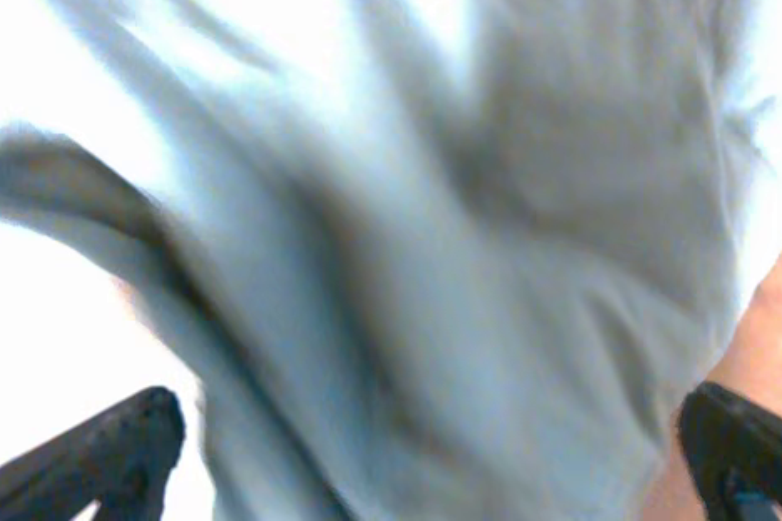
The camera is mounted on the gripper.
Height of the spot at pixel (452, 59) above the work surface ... 0 inches.
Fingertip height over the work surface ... 5 inches.
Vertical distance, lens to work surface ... 9 inches.
